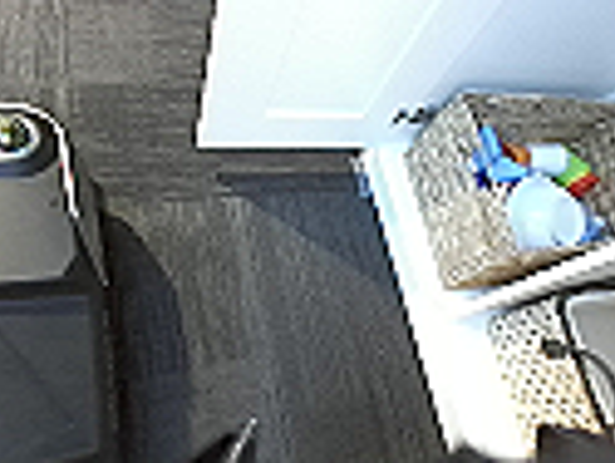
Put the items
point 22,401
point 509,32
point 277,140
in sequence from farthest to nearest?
point 277,140 > point 509,32 > point 22,401

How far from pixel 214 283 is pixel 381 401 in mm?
382

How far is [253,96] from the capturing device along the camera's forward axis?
0.722 m

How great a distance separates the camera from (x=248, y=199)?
88.3cm

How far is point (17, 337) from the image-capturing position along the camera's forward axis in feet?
1.597

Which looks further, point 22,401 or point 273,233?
point 273,233

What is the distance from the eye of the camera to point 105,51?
0.919m

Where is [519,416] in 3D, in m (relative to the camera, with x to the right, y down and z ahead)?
(0.372, 0.325, 0.733)

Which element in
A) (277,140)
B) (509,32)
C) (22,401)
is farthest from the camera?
(277,140)

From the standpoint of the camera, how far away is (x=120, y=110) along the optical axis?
2.875ft

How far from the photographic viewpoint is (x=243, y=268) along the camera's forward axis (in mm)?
825

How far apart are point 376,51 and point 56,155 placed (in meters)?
0.476

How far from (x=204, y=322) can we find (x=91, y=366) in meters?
0.267

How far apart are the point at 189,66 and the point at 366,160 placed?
44.3cm

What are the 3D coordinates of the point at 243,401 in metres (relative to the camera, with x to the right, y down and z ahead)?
(-0.108, 0.290, 0.735)

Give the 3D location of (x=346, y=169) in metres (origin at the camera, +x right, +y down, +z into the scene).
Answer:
(0.090, -0.140, 0.975)

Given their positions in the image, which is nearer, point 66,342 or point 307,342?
point 66,342

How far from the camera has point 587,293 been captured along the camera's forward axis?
66.9cm

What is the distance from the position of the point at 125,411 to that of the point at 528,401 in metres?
0.665

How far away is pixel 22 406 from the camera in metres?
0.463

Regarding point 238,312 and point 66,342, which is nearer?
point 66,342

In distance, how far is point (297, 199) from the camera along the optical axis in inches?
35.95

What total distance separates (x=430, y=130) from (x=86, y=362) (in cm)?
68.5
